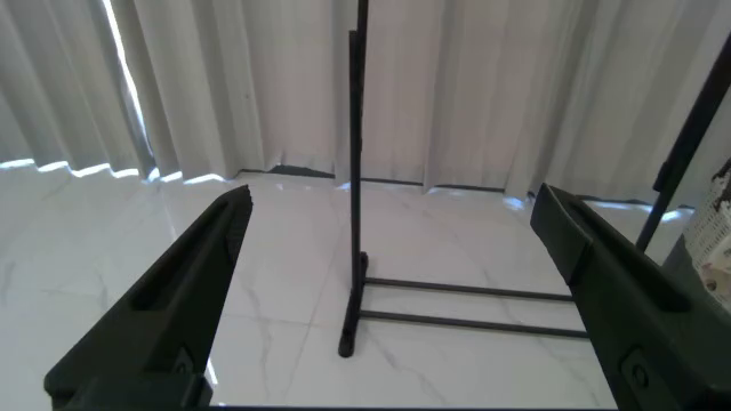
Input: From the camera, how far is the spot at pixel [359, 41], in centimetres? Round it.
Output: About 72 cm
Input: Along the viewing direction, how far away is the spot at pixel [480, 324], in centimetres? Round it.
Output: About 103 cm
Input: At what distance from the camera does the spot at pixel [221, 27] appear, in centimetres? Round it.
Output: About 151 cm
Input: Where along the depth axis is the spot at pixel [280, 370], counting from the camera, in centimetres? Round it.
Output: About 91 cm
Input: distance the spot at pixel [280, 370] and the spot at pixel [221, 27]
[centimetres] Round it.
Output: About 135 cm
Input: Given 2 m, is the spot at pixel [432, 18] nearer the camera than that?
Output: Yes
